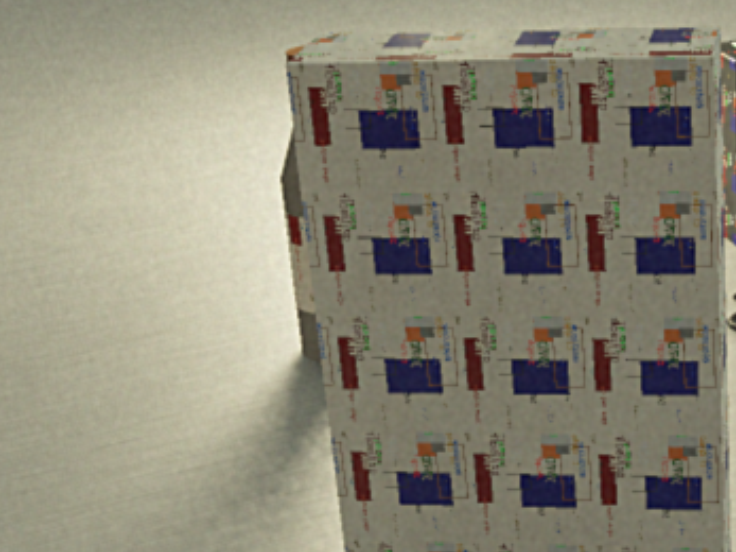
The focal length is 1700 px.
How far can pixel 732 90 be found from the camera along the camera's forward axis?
53.98 inches

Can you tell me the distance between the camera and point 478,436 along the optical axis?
897 mm

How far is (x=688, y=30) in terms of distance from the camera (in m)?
0.838

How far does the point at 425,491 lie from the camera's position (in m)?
0.917

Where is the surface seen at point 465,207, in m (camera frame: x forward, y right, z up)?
(0.849, 0.049, 0.034)

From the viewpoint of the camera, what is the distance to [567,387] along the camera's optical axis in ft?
2.865

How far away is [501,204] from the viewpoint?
844mm

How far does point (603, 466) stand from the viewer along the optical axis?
88.6 centimetres

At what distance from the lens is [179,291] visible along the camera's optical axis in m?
1.450

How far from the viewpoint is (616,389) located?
867mm
